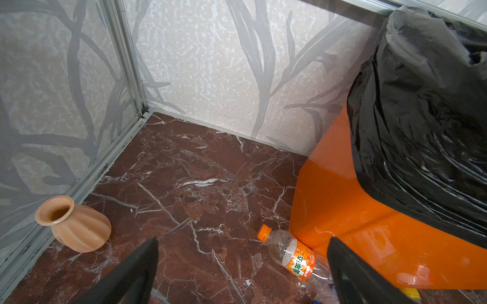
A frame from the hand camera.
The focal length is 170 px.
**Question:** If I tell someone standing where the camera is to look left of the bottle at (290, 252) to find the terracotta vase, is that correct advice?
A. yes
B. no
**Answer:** A

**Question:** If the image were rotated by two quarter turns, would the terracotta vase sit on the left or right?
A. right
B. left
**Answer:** A

